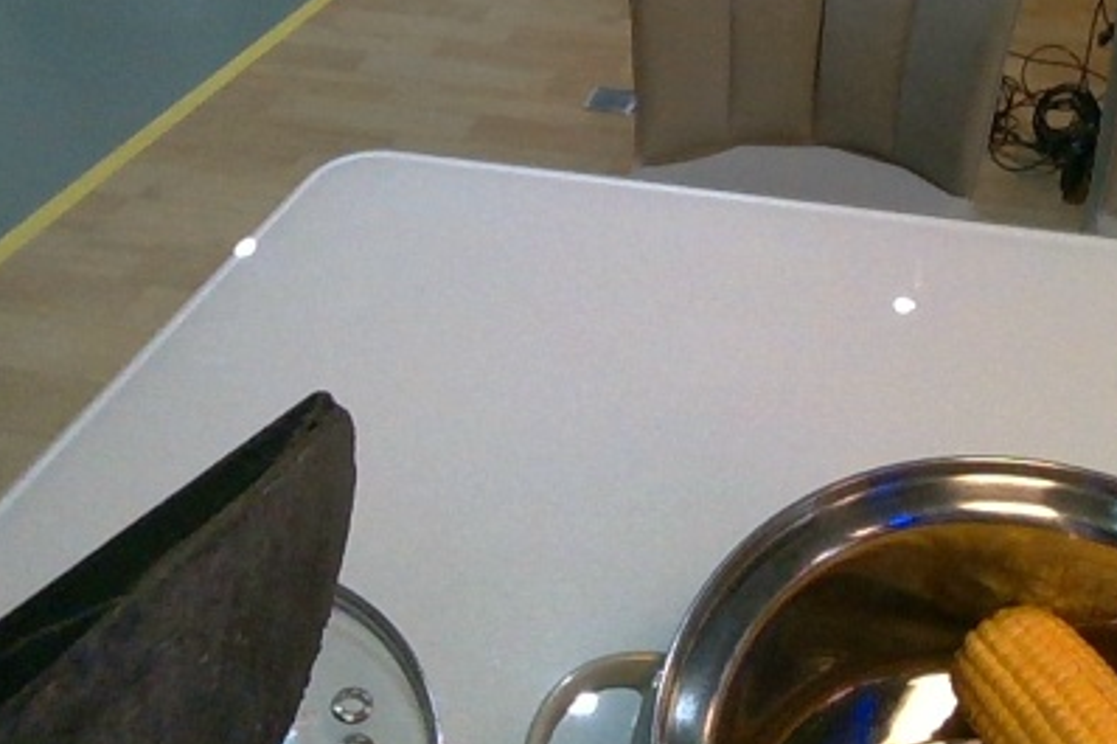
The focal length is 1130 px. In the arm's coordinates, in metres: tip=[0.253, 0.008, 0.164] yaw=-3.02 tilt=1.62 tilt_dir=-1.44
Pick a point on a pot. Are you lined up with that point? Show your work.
Pot: pixel (725, 644)
Spot straight below the gripper: below the picture
Offset right in the picture ~ 0.003 m
Offset up in the picture ~ 0.168 m
Picture right, in the arm's axes = (cos(yaw), sin(yaw)) = (cos(-3.02), sin(-3.02)) = (-0.993, -0.121)
Picture up, in the arm's axes = (-sin(yaw), cos(yaw)) = (0.121, -0.993)
Move = offset right * picture right + offset up * picture up = 0.003 * (-0.993, -0.121) + 0.168 * (0.121, -0.993) = (0.017, -0.167) m
Goal = tip + move = (0.253, 0.008) + (0.017, -0.167) = (0.270, -0.159) m
Length of the move = sqrt(0.017**2 + (-0.167)**2) = 0.168 m
Lined up (within 0.02 m)? 0.168 >= 0.02, so no
